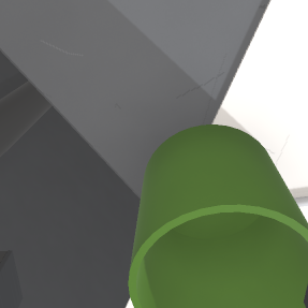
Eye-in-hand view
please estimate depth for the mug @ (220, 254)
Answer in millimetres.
approximately 200 mm
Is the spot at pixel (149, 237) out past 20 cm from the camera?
no
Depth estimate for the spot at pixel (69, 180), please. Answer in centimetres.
approximately 75.8 cm
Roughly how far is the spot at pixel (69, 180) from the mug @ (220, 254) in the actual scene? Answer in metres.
approximately 0.599 m
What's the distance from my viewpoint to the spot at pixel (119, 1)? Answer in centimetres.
approximately 16.4 cm
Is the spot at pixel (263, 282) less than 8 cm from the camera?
no
